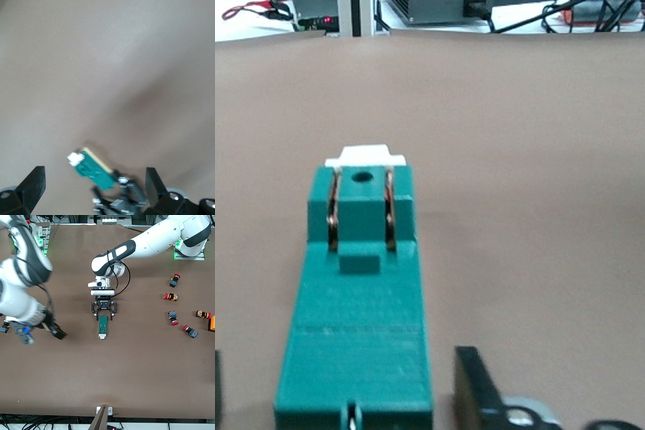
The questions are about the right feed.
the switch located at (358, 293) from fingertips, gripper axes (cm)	right: 1, up: 3 and back: 1
